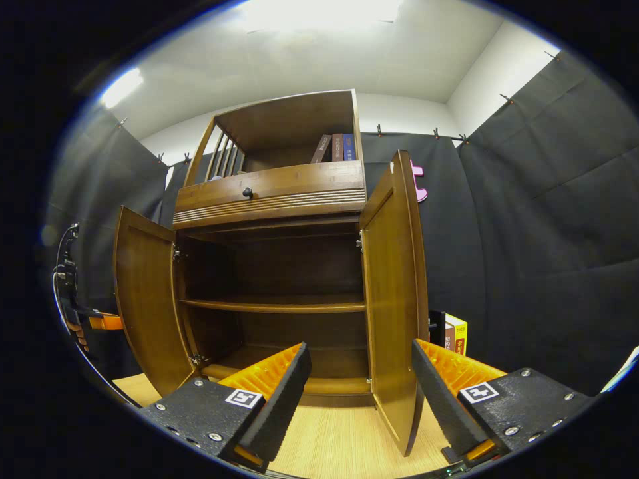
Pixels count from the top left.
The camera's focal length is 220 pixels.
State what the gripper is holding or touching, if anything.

The gripper's jaws are open and it isn't holding anything.

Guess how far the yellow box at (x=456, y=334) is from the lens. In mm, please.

It's 423 mm away.

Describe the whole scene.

A brown wooden cabinet stands on a light wood-look surface with both of its lower doors open, showing empty shelves. A few books lean in the open compartment at the top, above a drawer with a dark knob. Black curtains hang around the area under bright ceiling lights, and black and orange gripper fingers reach in from the bottom.

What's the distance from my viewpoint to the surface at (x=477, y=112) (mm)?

Looks like 1291 mm.

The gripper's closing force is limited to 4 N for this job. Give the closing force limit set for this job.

4 N

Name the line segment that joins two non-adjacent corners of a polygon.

A diagonal

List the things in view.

In view are a wooden cabinet, some books, a pink object, a yellow and white box-like item, black curtains, ceiling lights and black and orange gripper fingers.

